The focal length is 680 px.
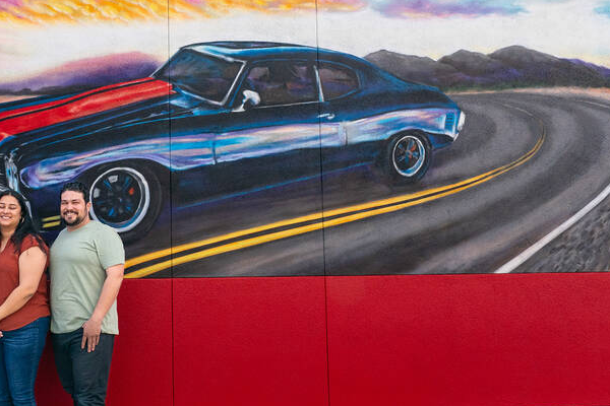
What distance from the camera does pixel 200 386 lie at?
536 centimetres

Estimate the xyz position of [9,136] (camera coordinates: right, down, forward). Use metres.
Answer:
(-2.30, -0.51, 5.05)

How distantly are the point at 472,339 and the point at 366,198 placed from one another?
1412mm

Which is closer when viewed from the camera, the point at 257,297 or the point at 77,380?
the point at 77,380

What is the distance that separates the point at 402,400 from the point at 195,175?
2423 millimetres

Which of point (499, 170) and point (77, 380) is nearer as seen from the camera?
point (77, 380)

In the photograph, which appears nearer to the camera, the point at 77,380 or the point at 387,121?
the point at 77,380

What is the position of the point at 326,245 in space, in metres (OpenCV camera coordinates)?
(0.16, 0.33, 5.67)

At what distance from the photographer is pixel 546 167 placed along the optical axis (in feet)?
20.5

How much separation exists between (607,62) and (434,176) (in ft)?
6.19

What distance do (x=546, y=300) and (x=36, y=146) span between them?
433 cm

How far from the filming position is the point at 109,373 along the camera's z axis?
479 cm

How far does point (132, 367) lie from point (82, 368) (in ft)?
3.21

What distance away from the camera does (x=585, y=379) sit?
20.1ft

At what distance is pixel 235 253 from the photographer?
5470mm

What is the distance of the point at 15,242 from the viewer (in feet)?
14.4

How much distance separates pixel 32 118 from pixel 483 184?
3.77m

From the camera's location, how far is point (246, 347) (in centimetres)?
546

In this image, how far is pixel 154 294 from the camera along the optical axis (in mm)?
5278

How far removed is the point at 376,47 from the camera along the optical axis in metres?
5.88

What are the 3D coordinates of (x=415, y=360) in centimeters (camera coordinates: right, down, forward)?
(85, 125, 579)
